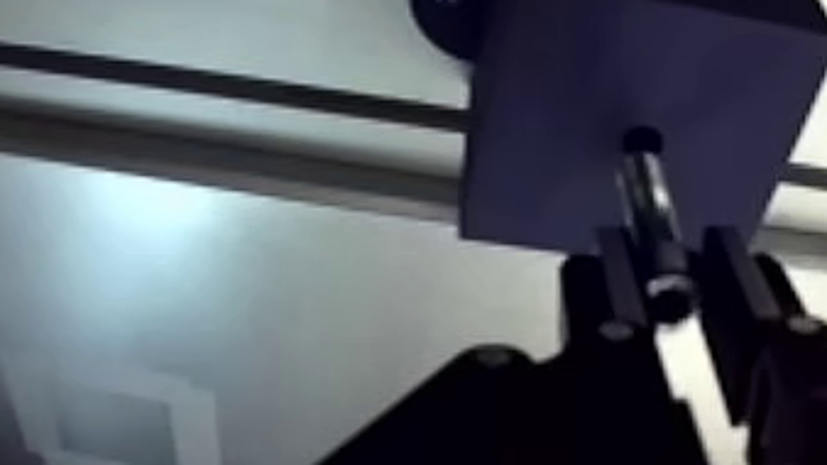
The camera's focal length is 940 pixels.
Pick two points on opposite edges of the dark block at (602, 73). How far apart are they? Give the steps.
True span ≈ 7.6 cm
Endpoints: (484, 49), (805, 115)
Span in pixels = √((805 - 484)² + (115 - 49)²) = 328 px
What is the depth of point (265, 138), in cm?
30.3
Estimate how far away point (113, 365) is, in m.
0.357
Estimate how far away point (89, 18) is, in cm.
27.3
